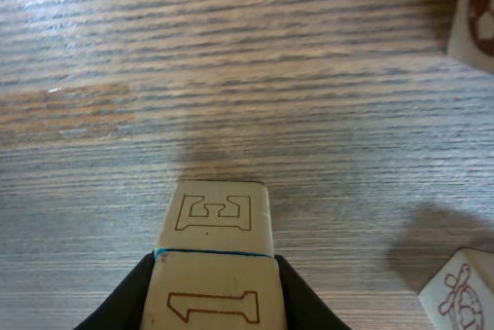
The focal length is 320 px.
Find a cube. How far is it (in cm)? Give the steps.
Location: (215, 291)
Opposite edges: (149, 290), (281, 290)
Apparent size = 281 - 149 = 132 px
Actual size ~ 2.9 cm
Depth = focal length * actual size / apparent size = 320 * 2.9 / 132 = 7.0 cm
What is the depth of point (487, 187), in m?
0.098
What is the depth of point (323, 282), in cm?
12.6
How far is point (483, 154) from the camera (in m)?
0.092
